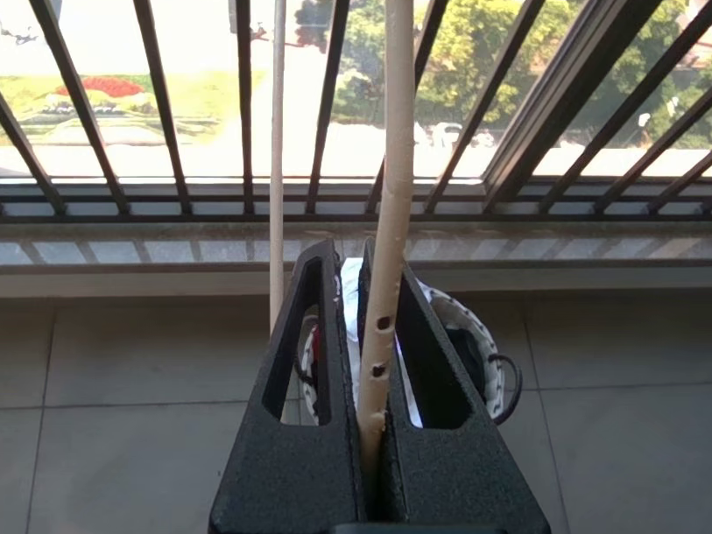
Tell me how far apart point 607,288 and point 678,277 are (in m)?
0.17

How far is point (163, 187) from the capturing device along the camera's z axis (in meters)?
1.11

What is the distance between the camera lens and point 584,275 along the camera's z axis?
1.44m

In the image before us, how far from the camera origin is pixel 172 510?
1206 millimetres

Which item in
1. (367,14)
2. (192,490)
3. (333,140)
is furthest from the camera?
(192,490)

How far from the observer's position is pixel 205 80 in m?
0.84

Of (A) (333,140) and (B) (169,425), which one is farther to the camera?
(B) (169,425)

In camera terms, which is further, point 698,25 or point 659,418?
point 659,418

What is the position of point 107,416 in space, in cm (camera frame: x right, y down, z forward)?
(-57.7, 34.6, 125.8)

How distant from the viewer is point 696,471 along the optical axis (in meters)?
1.43

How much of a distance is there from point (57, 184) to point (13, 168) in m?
0.08

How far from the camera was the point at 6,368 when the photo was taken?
49.23 inches

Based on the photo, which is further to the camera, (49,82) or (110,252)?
(110,252)

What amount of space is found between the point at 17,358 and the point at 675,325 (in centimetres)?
165.8

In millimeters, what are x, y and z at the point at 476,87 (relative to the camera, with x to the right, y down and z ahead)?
(188, -283, 931)

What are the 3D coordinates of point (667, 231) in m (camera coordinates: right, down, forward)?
(0.704, -0.080, 1.372)

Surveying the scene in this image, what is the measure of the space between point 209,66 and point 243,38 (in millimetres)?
89

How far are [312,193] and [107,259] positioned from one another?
1.444 ft

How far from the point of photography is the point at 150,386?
1296 millimetres

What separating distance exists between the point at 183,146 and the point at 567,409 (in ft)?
3.56

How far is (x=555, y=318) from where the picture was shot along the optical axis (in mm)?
1519

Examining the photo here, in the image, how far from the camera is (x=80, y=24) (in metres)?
0.72

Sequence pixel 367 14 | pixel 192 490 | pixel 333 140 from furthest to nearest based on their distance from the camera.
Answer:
pixel 192 490 → pixel 333 140 → pixel 367 14
